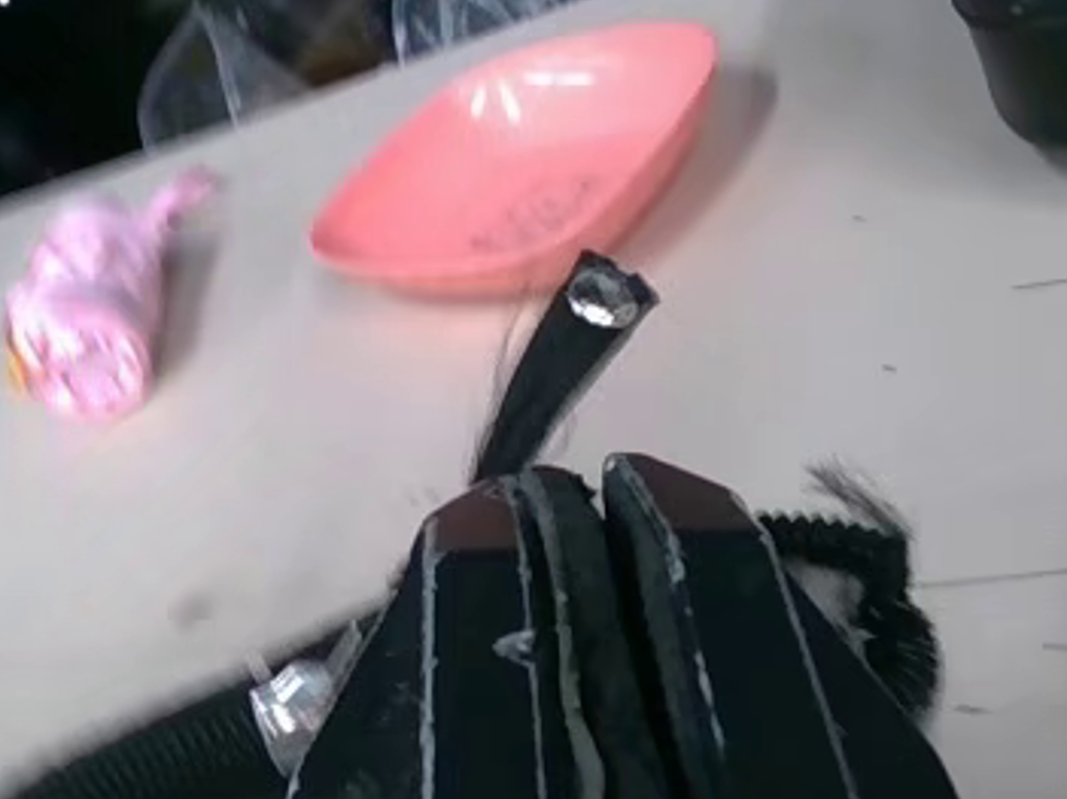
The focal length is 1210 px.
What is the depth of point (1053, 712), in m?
0.21
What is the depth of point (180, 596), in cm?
35.5
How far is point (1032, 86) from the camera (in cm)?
29.5
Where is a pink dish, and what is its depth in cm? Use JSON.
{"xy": [542, 150], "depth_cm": 45.1}
